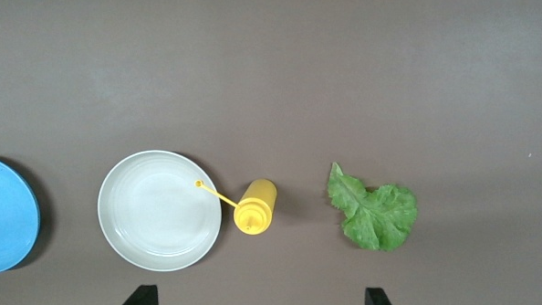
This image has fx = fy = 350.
Q: If the aim is to nudge the yellow squeeze bottle seen at (254, 211) so it ends up further from the lettuce leaf, should the gripper contact the yellow squeeze bottle seen at (254, 211) on its right or left side from the camera's perspective?
A: right
Q: In pixel coordinates, is x of the yellow squeeze bottle seen at (254, 211) minus x of the lettuce leaf negative or positive?
A: negative
